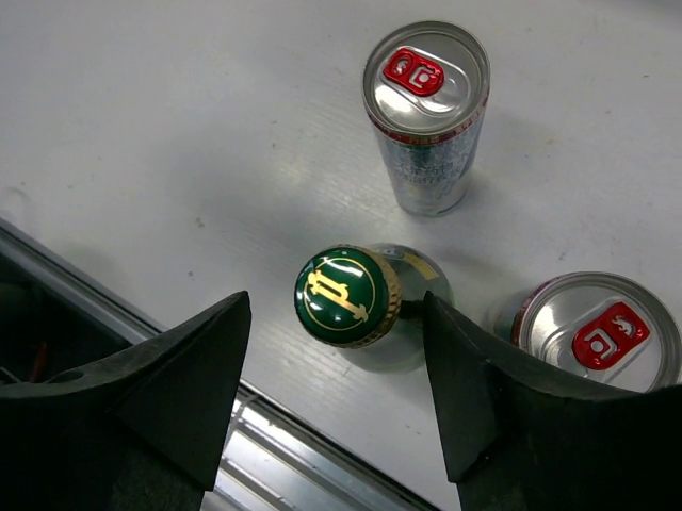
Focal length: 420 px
**Question:** Not the pixel distance, the real one: how far is point (574,71) from point (155,320)?
**Answer:** 0.356m

**Question:** Can you estimate how far point (199,118) is from point (248,168)?
**Answer:** 0.065m

**Question:** At what distance from the camera does point (440,218) appear?
**Answer:** 0.290m

**Question:** Could you estimate how far point (70,376) is from the camera?
**Answer:** 0.077m

